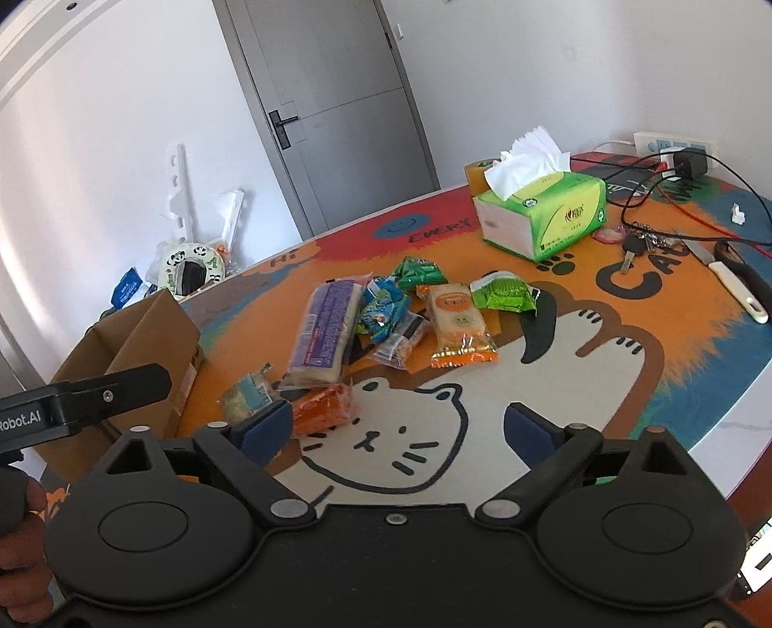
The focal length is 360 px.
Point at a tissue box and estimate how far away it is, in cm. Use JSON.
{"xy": [561, 208], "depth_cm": 32.8}
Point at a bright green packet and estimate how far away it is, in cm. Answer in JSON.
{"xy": [500, 291], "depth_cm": 28.4}
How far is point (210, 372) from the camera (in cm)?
37.1
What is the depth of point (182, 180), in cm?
160.3
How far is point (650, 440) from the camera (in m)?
0.072
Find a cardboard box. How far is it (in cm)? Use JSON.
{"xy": [154, 330], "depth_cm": 30.8}
